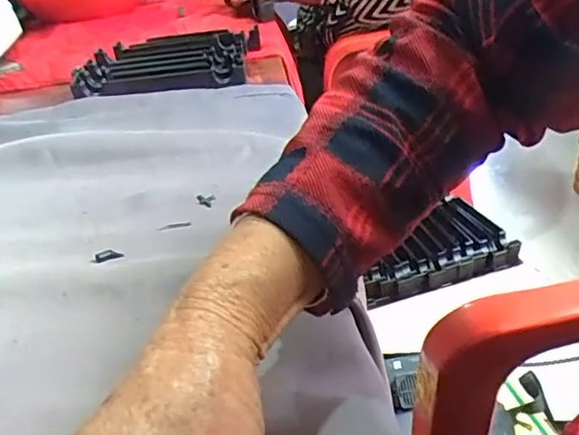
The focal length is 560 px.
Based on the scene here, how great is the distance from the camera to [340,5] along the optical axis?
87.9 cm

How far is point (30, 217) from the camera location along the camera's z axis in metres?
0.446

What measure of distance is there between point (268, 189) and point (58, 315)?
18.4cm

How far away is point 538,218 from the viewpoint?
4.280 feet

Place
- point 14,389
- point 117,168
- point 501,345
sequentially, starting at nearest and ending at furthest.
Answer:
point 14,389, point 501,345, point 117,168

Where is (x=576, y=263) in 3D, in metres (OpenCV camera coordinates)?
(0.690, 0.110, 1.352)

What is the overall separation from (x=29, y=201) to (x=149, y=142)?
0.374 ft

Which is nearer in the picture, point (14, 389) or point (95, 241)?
point (14, 389)

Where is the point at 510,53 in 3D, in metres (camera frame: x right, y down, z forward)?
(0.100, -0.074, 0.255)

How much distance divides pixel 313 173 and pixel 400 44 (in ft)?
0.281

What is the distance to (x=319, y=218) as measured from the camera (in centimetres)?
23.5

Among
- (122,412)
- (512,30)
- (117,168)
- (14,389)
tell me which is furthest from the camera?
(117,168)

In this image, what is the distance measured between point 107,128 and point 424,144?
0.369 m

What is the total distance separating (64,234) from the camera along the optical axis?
42.2 cm

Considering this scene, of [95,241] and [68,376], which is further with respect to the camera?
[95,241]

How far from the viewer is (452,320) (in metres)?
0.369

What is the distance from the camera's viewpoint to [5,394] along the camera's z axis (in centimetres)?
29.7

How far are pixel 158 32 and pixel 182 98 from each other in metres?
0.445

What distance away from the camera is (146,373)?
192 millimetres

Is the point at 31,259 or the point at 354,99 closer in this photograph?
the point at 354,99

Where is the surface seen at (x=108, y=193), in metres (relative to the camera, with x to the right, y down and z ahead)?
(-0.152, -0.020, 0.471)

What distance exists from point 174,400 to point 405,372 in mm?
615

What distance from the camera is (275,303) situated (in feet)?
0.737
